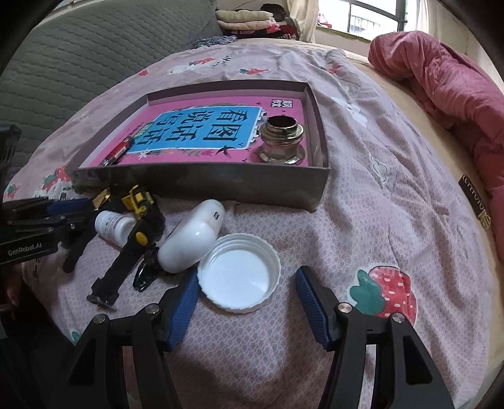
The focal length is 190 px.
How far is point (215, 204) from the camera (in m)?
0.13
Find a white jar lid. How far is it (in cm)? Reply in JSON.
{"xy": [239, 272], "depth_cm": 11.5}
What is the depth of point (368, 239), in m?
0.12
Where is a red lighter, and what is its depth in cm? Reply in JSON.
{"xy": [118, 153], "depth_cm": 18.9}
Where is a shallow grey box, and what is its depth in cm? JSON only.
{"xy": [201, 186], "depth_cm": 14.3}
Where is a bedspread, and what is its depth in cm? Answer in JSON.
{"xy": [378, 189], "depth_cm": 15.9}
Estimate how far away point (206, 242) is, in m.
0.10
